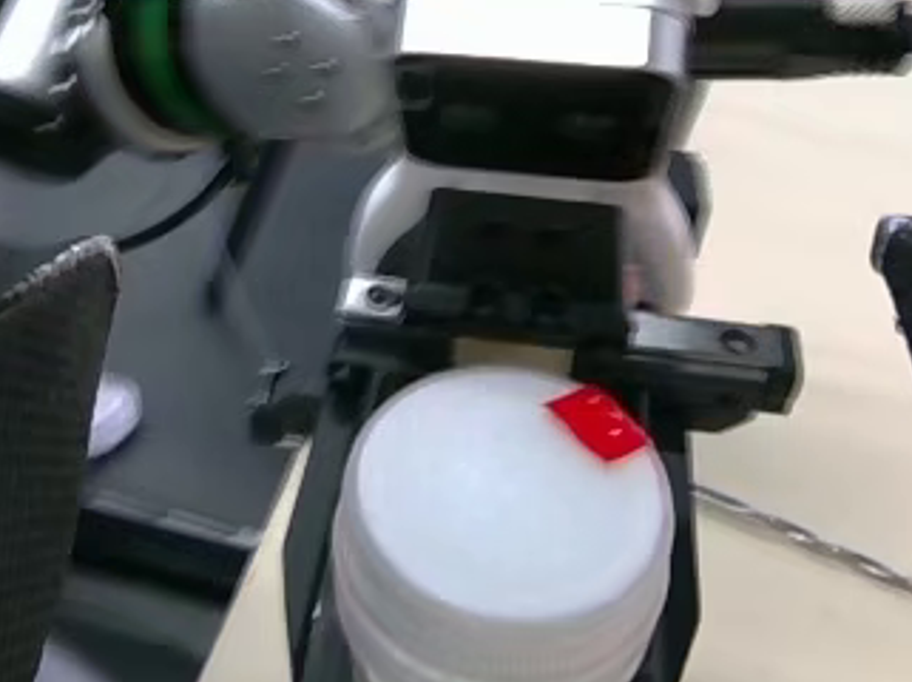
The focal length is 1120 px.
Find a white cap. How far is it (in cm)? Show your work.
Position in the image: (498, 552)
Endpoints: (333, 555), (669, 555)
Apparent size = 669 − 333 = 336 px
Actual size ≈ 3.8 cm
Distance from the camera = focal length × actual size / apparent size = 1120 × 3.8 / 336 = 12.7 cm
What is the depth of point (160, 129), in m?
0.334
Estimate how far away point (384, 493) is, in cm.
12.5
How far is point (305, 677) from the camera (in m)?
0.164
